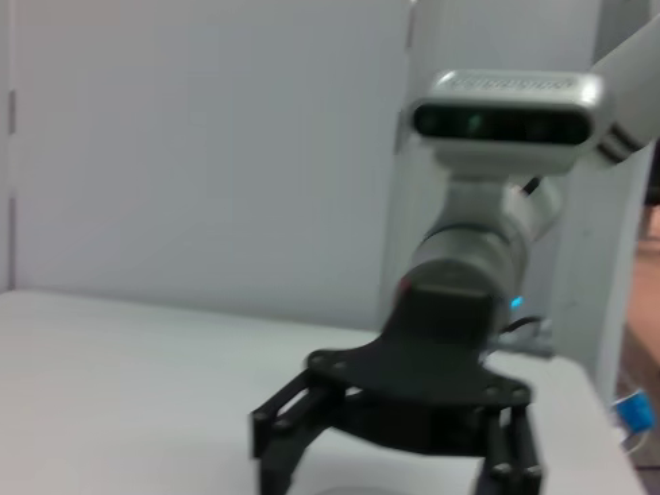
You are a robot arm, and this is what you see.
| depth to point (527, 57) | 82.0 centimeters. |
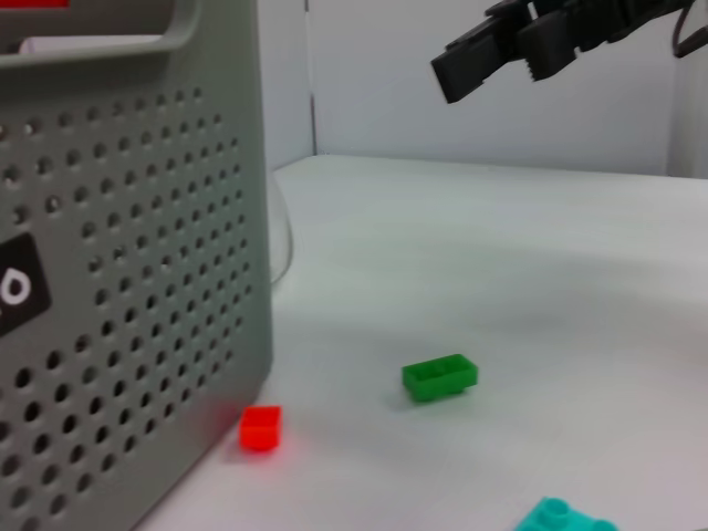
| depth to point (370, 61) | 77.3 centimeters. |
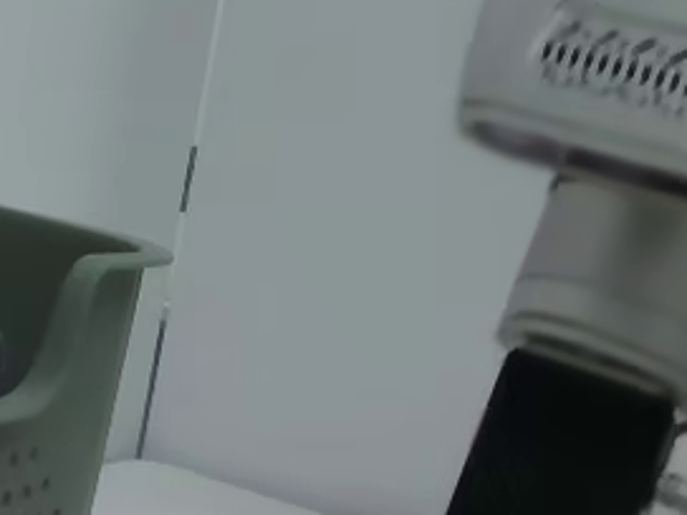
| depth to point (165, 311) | 99.7 centimeters. |
